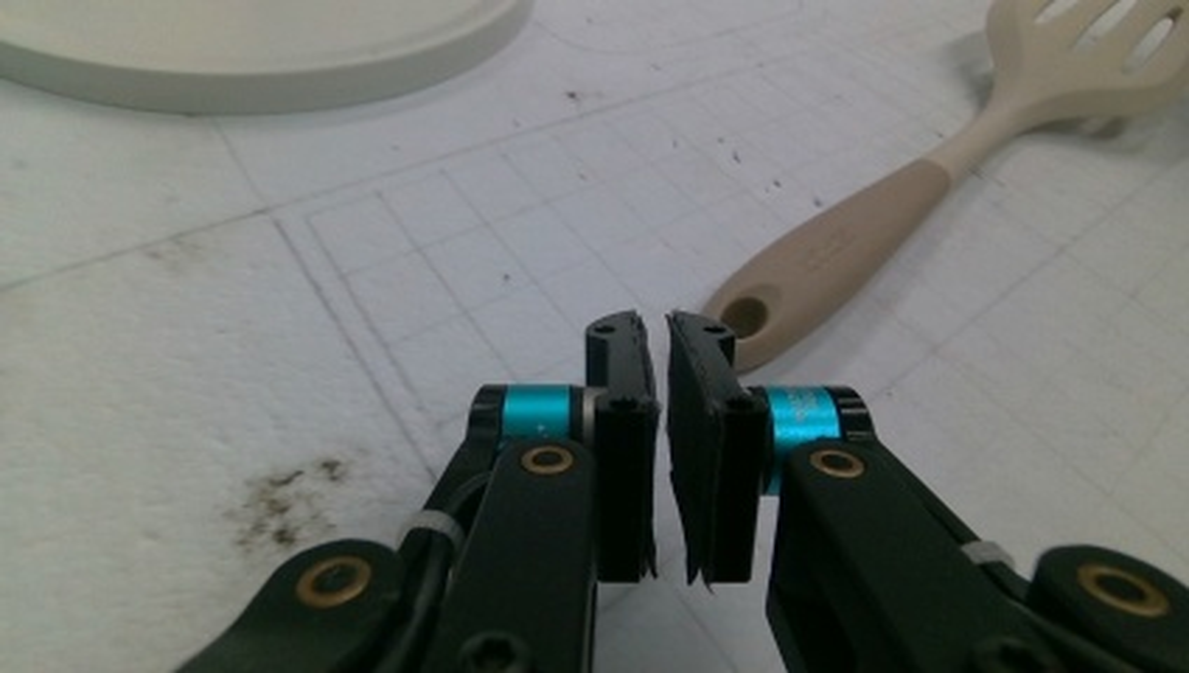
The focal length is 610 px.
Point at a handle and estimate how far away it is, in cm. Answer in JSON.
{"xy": [811, 270], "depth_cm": 15.4}
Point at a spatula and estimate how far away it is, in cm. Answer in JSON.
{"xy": [1086, 54], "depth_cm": 24.3}
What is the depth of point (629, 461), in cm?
7.7
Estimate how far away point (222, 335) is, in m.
0.132
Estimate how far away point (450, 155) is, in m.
0.181
